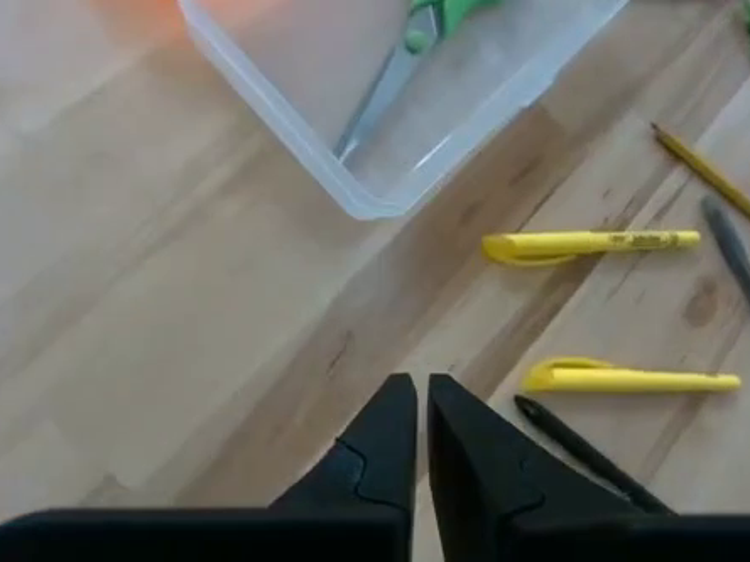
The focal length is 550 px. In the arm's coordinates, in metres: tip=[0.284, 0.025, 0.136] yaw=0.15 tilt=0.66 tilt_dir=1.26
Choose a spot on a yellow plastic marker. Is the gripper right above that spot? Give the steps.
Yellow plastic marker: at (573, 373)
Where the gripper would land: (299, 421)
Error right in the image ≈ 0.133 m
Error up in the image ≈ 0.023 m
Image right, in the arm's axes = (cos(yaw), sin(yaw)) = (cos(0.15), sin(0.15)) = (0.989, 0.149)
Image up, in the arm's axes = (-sin(yaw), cos(yaw)) = (-0.149, 0.989)
Move = error right × image right + error up × image up = 0.133 × (0.989, 0.149) + 0.023 × (-0.149, 0.989) = (0.128, 0.043) m
Goal = tip + move = (0.284, 0.025) + (0.128, 0.043) = (0.412, 0.068) m
Distance to move = √(0.128² + 0.043²) = 0.135 m
Lined up (within 0.02 m)? 0.135 ≥ 0.02, so no
